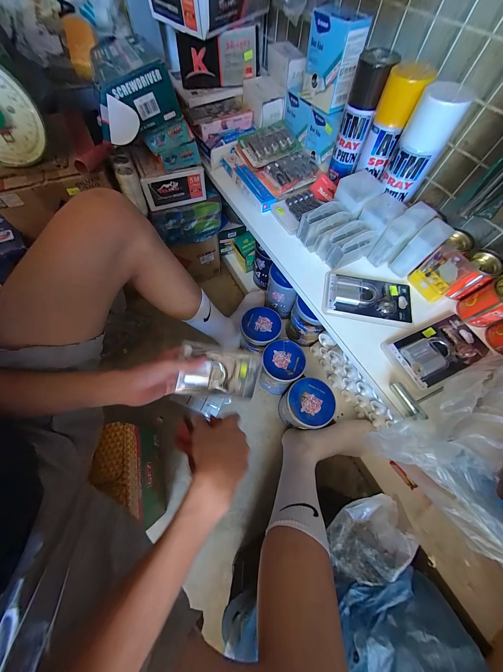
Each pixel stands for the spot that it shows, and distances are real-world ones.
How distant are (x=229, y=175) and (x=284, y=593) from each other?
2.556 ft

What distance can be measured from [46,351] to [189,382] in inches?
8.16

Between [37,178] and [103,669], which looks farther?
[37,178]

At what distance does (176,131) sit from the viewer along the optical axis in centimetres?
45.3

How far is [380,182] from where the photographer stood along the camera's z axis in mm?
392

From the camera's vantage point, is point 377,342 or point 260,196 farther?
point 260,196

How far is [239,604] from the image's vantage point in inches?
13.92

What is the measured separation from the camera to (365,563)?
0.351 meters

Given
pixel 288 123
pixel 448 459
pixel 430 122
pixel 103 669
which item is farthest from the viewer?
pixel 288 123

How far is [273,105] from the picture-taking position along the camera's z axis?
51.6 centimetres

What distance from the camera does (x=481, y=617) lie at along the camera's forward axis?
420 millimetres

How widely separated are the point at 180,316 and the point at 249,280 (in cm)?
38.0

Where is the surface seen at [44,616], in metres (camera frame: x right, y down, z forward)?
(-0.218, 0.294, 0.230)

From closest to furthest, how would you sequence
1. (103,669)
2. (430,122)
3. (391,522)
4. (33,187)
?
(103,669) → (430,122) → (391,522) → (33,187)

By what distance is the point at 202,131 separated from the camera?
0.516 m

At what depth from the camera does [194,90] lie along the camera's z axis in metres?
0.543

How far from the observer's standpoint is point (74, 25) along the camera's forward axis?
19.24 inches

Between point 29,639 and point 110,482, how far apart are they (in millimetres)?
182

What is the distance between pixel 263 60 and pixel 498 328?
902 millimetres

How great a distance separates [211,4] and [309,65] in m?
0.217

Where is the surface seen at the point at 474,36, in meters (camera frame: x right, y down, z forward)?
(0.324, -0.436, 0.318)

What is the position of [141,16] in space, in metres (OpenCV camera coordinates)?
(-0.250, -0.728, 0.498)

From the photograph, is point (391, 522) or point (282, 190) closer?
point (391, 522)
